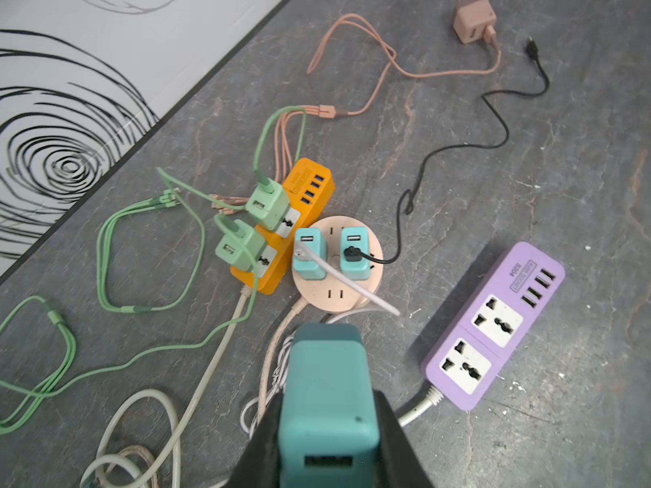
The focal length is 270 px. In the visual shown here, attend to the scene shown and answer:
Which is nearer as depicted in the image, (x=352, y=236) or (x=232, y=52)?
(x=352, y=236)

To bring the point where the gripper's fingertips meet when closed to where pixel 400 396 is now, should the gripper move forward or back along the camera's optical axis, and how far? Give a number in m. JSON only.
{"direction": "forward", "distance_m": 0.179}

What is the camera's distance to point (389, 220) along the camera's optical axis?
0.328 m

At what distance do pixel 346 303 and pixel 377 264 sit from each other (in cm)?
5.0

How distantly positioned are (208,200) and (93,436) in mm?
295

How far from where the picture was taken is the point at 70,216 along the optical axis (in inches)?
16.55

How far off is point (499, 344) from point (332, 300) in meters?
0.158

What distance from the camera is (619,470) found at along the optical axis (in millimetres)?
227

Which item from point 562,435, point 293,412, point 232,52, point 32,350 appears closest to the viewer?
point 293,412

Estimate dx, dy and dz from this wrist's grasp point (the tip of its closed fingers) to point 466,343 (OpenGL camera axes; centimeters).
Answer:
(13.0, -3.4, -15.5)

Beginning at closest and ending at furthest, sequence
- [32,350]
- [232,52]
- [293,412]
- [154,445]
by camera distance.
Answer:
[293,412] → [154,445] → [32,350] → [232,52]

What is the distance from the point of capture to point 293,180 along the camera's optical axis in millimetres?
332

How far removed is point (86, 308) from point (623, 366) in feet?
2.002

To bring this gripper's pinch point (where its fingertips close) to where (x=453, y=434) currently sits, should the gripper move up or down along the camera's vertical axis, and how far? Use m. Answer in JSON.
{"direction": "down", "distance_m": 0.118}

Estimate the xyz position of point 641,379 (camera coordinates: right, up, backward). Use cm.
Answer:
(28.8, -11.6, -24.2)

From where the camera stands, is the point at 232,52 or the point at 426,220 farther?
the point at 232,52

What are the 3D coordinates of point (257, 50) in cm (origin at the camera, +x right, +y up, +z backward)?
(-11.0, 29.5, -45.1)

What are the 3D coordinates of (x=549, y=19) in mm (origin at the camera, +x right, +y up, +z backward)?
(303, 284, -369)

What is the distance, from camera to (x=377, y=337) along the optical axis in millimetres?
292

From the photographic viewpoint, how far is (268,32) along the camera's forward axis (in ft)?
1.508

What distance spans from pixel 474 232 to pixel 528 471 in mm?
213

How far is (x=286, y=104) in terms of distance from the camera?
408mm

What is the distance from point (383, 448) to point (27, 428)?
0.492 m

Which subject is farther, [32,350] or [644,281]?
[32,350]

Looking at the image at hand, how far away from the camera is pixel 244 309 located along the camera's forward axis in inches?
12.89

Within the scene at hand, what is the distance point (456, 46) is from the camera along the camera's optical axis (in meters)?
0.383

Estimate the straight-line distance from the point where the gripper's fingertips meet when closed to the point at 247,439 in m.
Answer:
0.253
